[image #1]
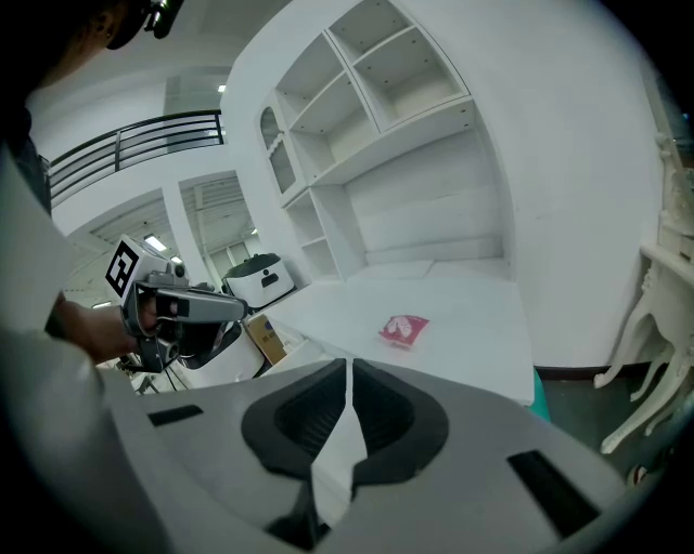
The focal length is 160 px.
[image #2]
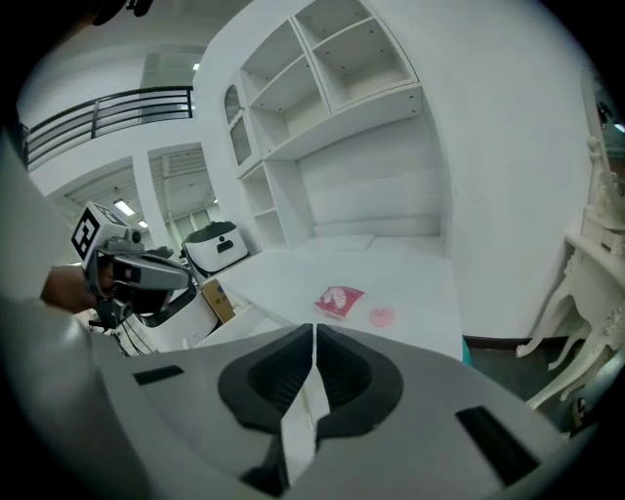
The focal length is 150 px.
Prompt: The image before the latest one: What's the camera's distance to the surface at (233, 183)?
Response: 219.1 centimetres or so.

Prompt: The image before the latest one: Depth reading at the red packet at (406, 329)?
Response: I'd estimate 32.5 centimetres.

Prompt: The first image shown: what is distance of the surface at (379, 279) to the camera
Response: The depth is 71.3 centimetres.

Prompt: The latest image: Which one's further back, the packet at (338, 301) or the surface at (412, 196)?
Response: That's the surface at (412, 196).

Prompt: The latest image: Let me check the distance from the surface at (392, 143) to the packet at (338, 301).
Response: About 65.9 centimetres apart.

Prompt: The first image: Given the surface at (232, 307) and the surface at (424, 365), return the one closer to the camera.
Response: The surface at (232, 307), by the look of it.

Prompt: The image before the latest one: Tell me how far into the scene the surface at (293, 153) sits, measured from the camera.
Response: Roughly 64.7 centimetres.

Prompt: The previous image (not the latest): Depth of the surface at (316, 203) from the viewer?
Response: Maybe 73.0 centimetres.

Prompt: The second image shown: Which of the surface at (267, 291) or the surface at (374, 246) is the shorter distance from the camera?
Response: The surface at (267, 291) is closest.

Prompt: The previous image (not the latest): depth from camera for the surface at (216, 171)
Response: Roughly 154.9 centimetres.

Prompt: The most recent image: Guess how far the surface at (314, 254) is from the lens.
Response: Around 68.5 centimetres.

